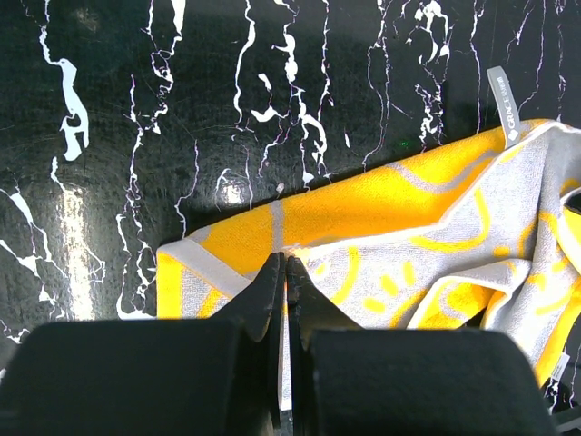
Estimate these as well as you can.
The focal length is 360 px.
camera to the surface at <220, 117> distance pls
[inches] Answer in a sentence.
Measured from the camera, the surface at <220, 117> is 8.5in away.
Give the range difference of the surface at <499, 59> relative to the surface at <218, 321>. [inches] Answer in a sentence.
The surface at <499, 59> is farther from the camera than the surface at <218, 321> by 10.0in.
What's the length of the vector from the surface at <499, 59> to the surface at <211, 193> in inches? Answer in a sentence.
The estimated distance from the surface at <211, 193> to the surface at <499, 59> is 10.2in.
In the actual world, the surface at <169, 283> is how far from the surface at <149, 165> in inches? Answer in a sentence.
Taking depth into account, the surface at <169, 283> and the surface at <149, 165> are 2.8in apart.
What is the depth value of the surface at <169, 283> in inches? Answer in a sentence.
From the lens, the surface at <169, 283> is about 8.5in away.
The surface at <83, 262>: less than 20in from camera? Write 1 for yes and 0 for no.
1
Straight-line distance, the surface at <83, 262> to the surface at <218, 321> in inches? Answer in a sentence.
The Euclidean distance from the surface at <83, 262> to the surface at <218, 321> measures 7.9in.
